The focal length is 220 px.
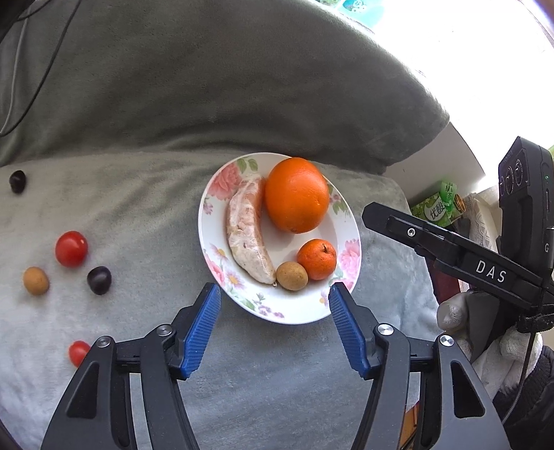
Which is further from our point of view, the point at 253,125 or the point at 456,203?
the point at 456,203

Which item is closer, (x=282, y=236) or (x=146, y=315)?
(x=146, y=315)

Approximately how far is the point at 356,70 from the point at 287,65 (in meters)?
0.083

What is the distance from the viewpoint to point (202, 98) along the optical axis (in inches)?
7.84

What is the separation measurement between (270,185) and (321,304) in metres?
0.124

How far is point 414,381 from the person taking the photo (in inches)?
9.32

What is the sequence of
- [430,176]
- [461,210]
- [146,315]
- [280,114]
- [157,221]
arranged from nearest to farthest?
[146,315], [157,221], [280,114], [430,176], [461,210]

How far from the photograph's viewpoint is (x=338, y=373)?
0.649 feet

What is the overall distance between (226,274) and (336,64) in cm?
23.8

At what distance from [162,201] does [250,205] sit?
3.44 inches

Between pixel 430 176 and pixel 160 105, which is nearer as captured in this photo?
pixel 160 105

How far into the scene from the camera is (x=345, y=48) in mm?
168

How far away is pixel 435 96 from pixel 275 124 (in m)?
0.276

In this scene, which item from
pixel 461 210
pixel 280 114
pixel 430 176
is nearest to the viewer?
pixel 280 114

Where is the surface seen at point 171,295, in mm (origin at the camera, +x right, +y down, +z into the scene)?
(-90, 60, 168)

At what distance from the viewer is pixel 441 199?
1.918ft

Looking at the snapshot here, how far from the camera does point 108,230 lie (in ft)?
0.521

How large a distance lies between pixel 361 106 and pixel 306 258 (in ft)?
0.697

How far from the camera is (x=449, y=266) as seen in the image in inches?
3.22

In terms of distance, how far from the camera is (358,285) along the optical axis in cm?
26.0

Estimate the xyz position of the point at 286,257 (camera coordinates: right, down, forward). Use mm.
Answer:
(10, 33, 229)

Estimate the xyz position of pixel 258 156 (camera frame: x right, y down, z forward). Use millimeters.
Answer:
(-20, -74, 232)

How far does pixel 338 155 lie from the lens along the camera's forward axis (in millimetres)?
338
